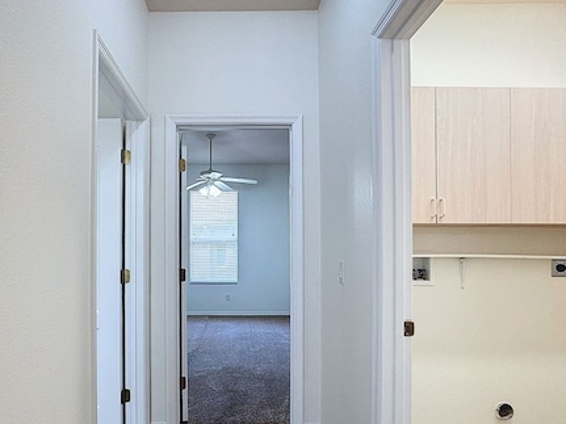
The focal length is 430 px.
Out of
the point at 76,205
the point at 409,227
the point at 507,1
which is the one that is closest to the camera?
the point at 76,205

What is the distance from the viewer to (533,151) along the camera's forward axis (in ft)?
9.24

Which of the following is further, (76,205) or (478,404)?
(478,404)

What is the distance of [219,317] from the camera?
24.6 feet

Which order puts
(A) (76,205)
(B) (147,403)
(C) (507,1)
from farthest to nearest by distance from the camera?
(C) (507,1) > (B) (147,403) > (A) (76,205)

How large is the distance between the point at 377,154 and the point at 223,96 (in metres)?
1.46

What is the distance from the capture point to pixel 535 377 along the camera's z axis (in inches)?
117

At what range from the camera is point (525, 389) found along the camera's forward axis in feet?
9.67

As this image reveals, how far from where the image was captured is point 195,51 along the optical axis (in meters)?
2.90

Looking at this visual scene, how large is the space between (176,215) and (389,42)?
1.65 metres

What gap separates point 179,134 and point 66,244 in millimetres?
1669

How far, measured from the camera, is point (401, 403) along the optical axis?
5.43 feet

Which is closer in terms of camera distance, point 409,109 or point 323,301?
point 409,109

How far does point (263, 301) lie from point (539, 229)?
17.4 feet

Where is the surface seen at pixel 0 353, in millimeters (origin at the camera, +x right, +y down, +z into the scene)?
(-666, 333, 923)

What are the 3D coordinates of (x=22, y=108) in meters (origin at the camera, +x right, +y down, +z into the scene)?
(-0.68, -0.27, 1.08)

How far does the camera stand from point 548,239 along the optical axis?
3.05 meters

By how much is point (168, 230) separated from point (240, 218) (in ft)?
16.2

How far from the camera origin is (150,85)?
284 cm

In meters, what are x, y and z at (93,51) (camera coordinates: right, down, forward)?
(-0.75, -0.63, 1.70)

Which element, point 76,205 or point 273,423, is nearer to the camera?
point 76,205

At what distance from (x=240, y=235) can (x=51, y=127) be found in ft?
21.3

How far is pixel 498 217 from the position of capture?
277cm
